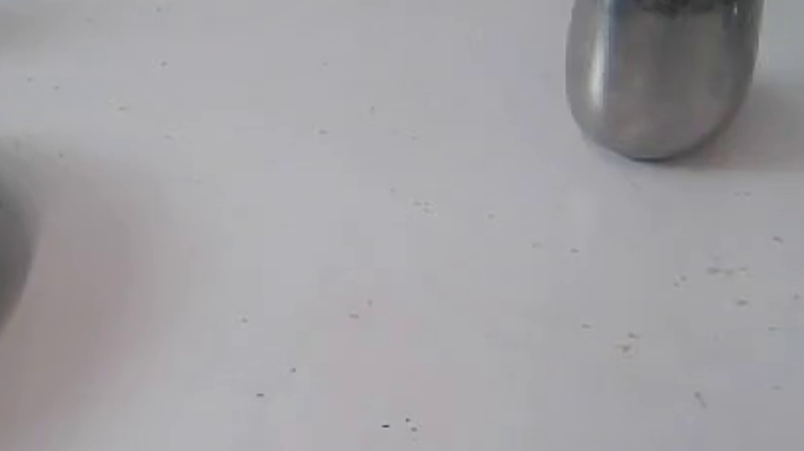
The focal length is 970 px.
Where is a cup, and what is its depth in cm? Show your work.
Location: (667, 8)
Opposite edges: (570, 29), (756, 51)
Size in the image = sqrt((756 - 570)^2 + (51 - 29)^2) = 187 px
Actual size: about 7.4 cm
Distance = focal length * actual size / size in the image = 970 * 7.4 / 187 = 38.4 cm
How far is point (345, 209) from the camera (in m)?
0.41
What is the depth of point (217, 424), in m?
0.32
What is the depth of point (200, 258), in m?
0.39
